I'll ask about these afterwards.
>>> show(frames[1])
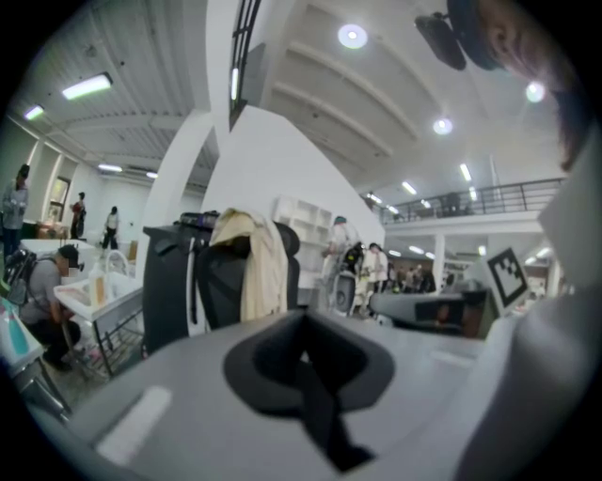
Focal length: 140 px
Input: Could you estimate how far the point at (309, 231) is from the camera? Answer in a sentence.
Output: The photo places the point at (309, 231) at a depth of 7.8 ft.
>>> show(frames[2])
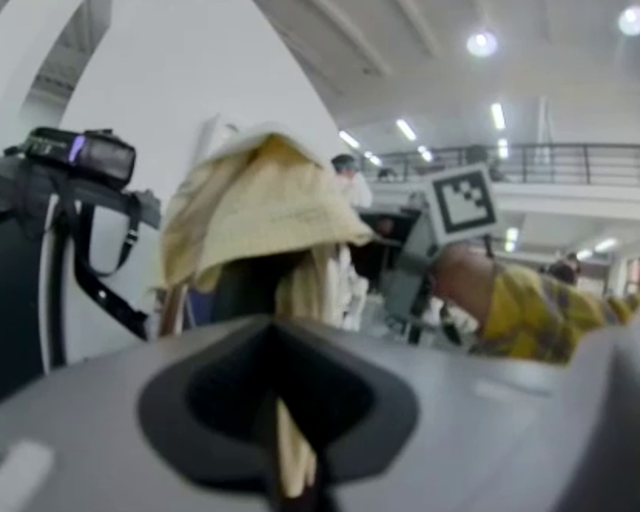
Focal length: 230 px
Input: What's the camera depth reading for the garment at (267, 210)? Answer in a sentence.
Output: The distance between the lens and the garment at (267, 210) is 0.6 ft.
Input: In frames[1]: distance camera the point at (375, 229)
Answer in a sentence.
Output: Along the camera's viewing axis, the point at (375, 229) is 10.1 ft out.
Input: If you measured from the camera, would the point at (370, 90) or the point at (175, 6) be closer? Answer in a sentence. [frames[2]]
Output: Of the point at (175, 6) and the point at (370, 90), the one nearer the lens is the point at (175, 6).
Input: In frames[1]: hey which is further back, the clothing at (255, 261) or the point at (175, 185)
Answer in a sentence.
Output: Of the pair the clothing at (255, 261) and the point at (175, 185), the one farther out is the point at (175, 185).
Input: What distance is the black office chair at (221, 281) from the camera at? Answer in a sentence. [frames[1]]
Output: Seen from the camera, the black office chair at (221, 281) lies at a depth of 1.2 ft.
